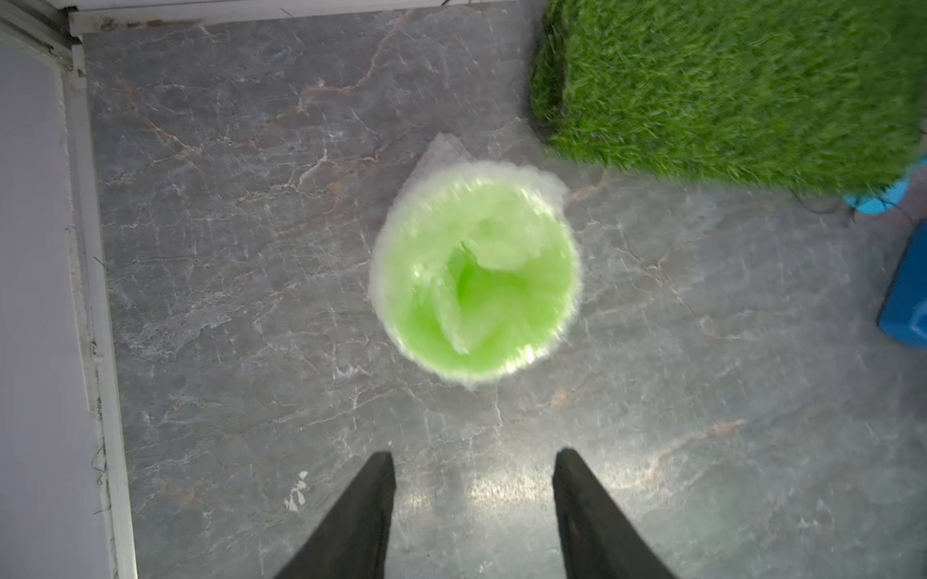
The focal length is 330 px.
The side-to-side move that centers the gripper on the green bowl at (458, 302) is 0.4cm to the left.
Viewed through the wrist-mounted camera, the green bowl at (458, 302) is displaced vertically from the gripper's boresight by 0.7cm up.
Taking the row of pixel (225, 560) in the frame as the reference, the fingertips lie above it.
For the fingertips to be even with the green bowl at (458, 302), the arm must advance 7.9cm.
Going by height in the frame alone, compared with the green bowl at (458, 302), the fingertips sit lower.
